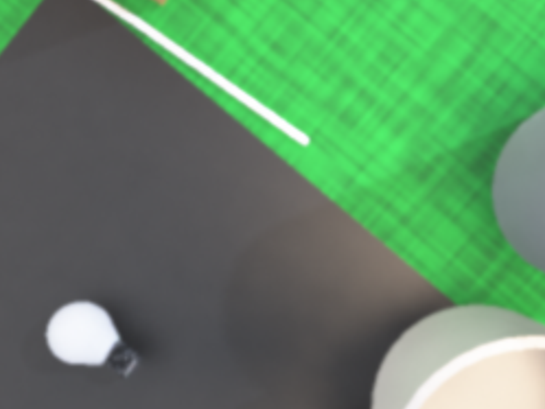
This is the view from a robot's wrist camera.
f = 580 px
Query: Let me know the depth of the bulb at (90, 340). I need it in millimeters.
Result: ~234 millimeters
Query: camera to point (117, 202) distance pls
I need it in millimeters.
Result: ~259 millimeters
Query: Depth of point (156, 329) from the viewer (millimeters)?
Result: ~254 millimeters
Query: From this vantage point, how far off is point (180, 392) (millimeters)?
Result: ~251 millimeters
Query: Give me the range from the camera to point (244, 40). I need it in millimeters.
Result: ~256 millimeters
